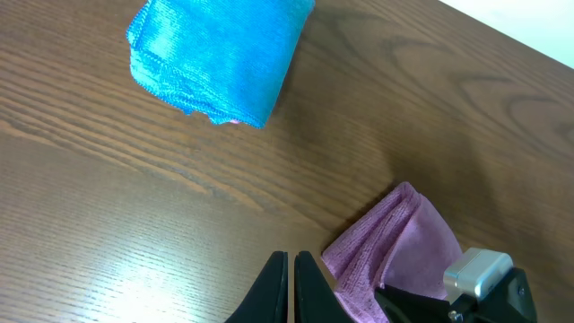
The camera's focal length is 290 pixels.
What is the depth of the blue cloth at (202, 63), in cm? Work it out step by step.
Actual span ≈ 13.8 cm
Endpoints: (131, 63), (289, 63)
Apparent span = 289 − 131 = 158 px
Depth = focal length × actual span / apparent span = 290 × 13.8 / 158 = 25.3 cm
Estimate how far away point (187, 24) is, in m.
0.24
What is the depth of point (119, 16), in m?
0.32
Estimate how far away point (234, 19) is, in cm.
25.3
